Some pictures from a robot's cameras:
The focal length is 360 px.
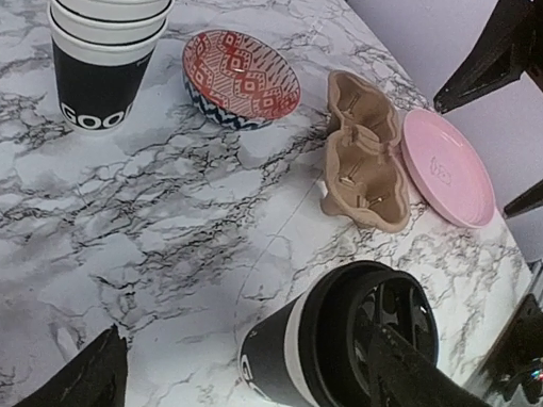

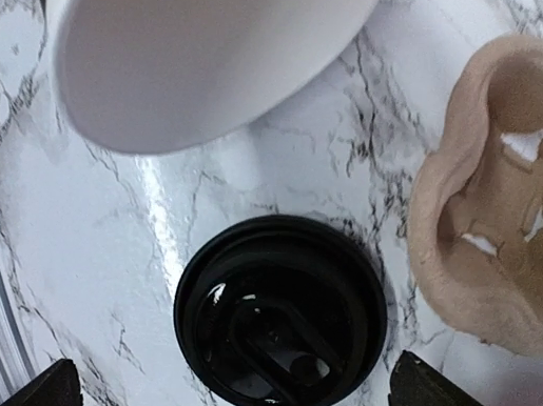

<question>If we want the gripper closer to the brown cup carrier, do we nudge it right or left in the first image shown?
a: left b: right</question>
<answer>b: right</answer>
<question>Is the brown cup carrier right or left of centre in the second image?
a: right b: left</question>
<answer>a: right</answer>
